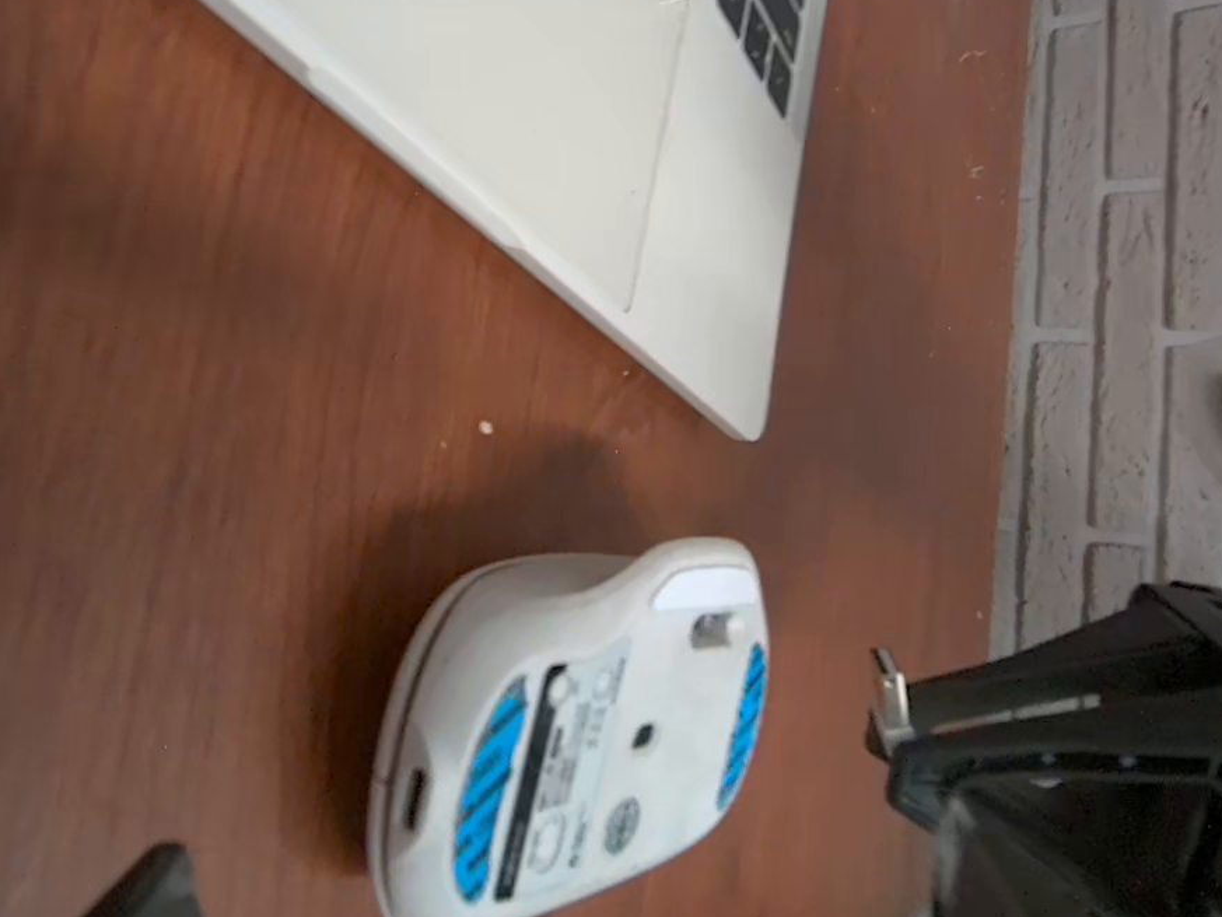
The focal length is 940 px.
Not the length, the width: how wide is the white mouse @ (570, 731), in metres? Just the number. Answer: 0.058
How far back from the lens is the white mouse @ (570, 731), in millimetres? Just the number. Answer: 157
